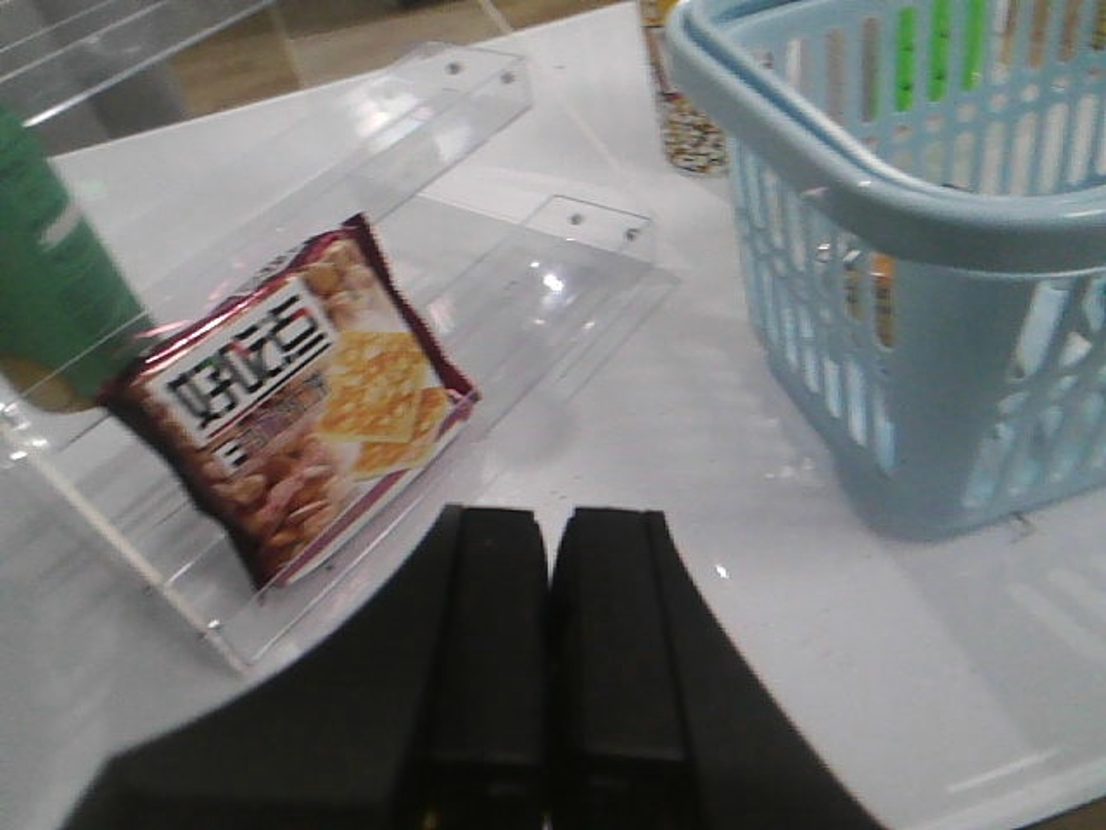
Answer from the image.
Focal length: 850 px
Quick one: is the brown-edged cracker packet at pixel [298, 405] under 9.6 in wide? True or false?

True

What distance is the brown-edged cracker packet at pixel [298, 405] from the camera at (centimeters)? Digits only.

38.1

